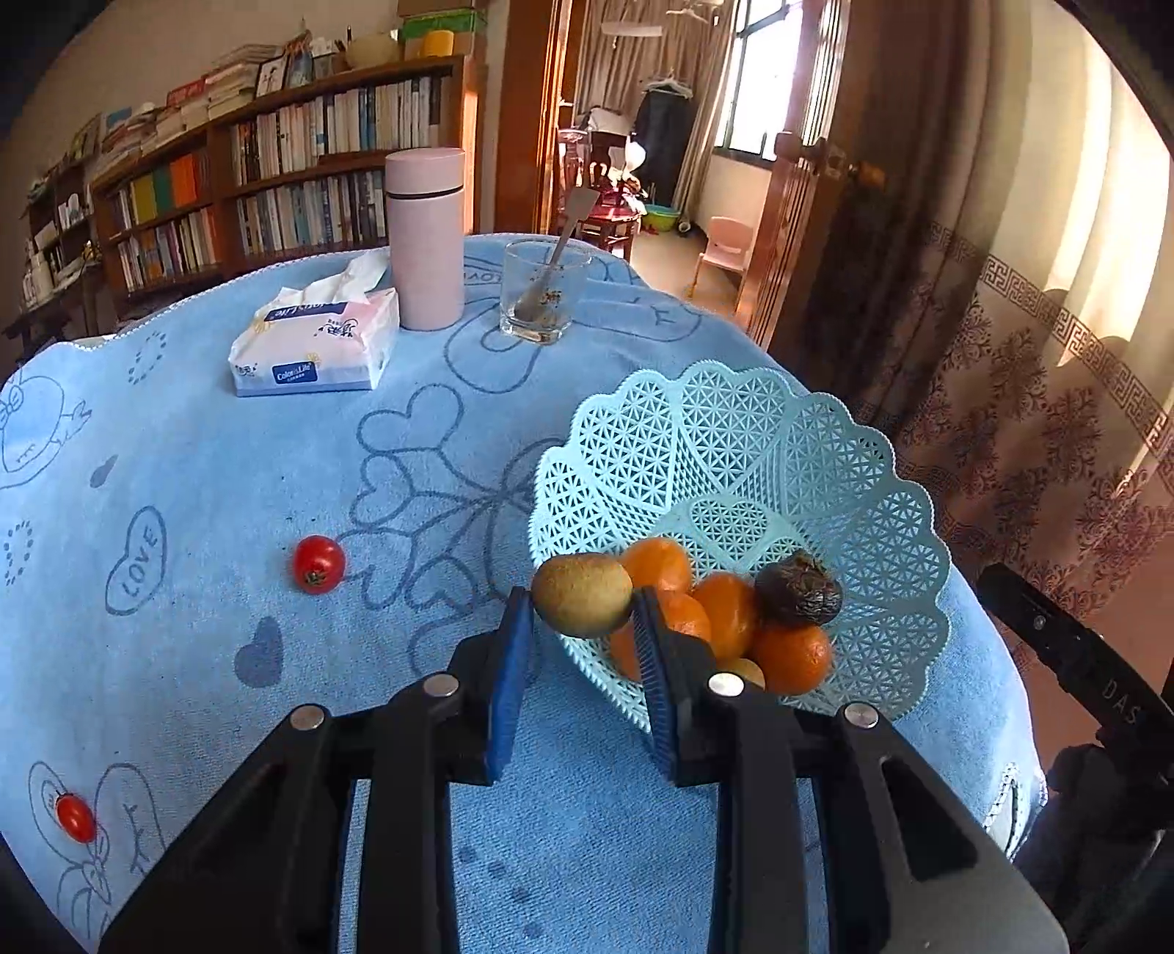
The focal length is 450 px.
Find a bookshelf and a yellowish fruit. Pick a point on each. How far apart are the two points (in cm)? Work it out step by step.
Bookshelf: at (250, 210), depth ≈ 91.6 cm
Yellowish fruit: at (580, 594), depth ≈ 11.4 cm
Gap in the image plane ≈ 135.1 cm
Depth gap = 91.6 - 11.4 = 80.2 cm
Straight-line distance = √(gap in the image plane² + depth gap²) = √(135.1² + 80.2²) = 157.1 cm
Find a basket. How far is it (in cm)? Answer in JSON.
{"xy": [715, 459], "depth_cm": 26.5}
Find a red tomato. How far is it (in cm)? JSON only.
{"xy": [320, 564], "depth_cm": 18.6}
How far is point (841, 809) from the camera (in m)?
0.048
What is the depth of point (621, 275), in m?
0.469
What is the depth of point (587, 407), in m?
0.224
